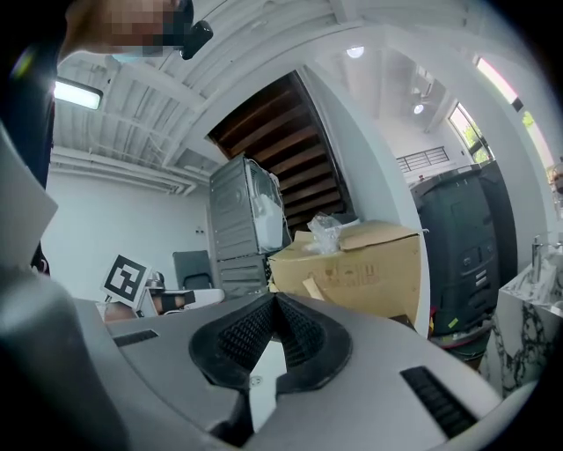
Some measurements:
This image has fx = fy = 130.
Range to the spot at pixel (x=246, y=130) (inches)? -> 58.0 in
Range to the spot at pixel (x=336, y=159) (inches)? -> 70.0 in
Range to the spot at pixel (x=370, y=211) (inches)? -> 38.3 in
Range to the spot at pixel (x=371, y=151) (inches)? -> 21.8 in
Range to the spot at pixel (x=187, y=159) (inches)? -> 71.0 in
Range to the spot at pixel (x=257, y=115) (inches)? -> 51.0 in
